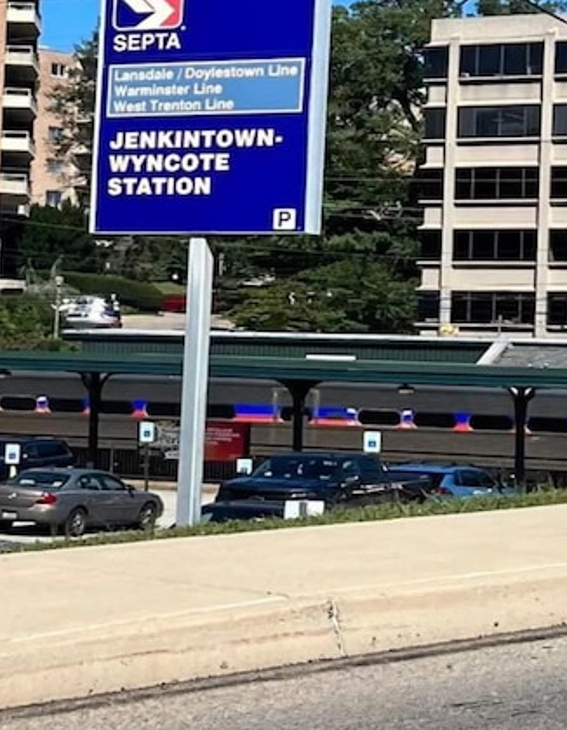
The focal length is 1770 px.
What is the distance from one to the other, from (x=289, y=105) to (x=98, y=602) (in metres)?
9.41

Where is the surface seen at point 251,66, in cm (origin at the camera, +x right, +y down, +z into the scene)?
(-34, -315, 1860)

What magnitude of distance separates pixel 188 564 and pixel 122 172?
8.21 m

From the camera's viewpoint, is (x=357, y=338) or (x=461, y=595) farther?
(x=357, y=338)

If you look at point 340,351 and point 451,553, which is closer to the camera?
point 451,553

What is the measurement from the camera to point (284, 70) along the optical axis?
1850cm

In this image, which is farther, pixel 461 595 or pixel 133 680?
pixel 461 595

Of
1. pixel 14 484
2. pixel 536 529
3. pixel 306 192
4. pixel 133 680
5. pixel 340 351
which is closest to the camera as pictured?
pixel 133 680

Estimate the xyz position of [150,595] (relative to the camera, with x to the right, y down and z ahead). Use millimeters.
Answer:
(-770, 1327, 10310)

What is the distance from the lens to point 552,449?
161 feet

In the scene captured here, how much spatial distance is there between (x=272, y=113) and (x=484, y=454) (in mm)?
31883

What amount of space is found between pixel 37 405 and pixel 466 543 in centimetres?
4236

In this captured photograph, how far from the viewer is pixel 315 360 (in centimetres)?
5119

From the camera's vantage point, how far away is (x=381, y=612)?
401 inches

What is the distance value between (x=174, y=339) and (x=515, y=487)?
37249 mm

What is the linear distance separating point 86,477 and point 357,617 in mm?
27505

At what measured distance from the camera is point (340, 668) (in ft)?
31.3

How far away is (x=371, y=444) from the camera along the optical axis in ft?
147

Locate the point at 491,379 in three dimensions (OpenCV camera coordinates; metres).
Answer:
(5.33, 0.36, 46.02)

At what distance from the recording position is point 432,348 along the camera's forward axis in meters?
76.6

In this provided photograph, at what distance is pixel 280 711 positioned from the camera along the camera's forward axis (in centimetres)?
844

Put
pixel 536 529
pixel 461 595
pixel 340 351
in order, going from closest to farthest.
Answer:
pixel 461 595 → pixel 536 529 → pixel 340 351

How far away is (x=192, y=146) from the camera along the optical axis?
18889mm
